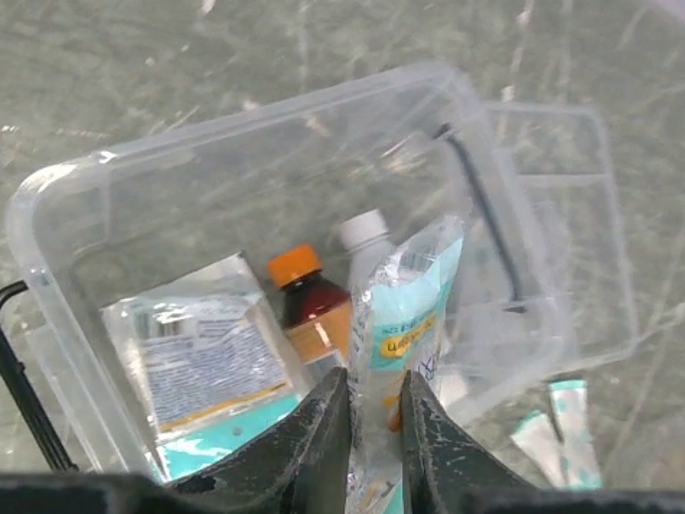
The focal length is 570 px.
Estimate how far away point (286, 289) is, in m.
0.328
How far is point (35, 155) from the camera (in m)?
0.300
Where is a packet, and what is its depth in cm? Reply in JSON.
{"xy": [215, 371], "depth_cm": 30.5}
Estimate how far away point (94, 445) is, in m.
0.302
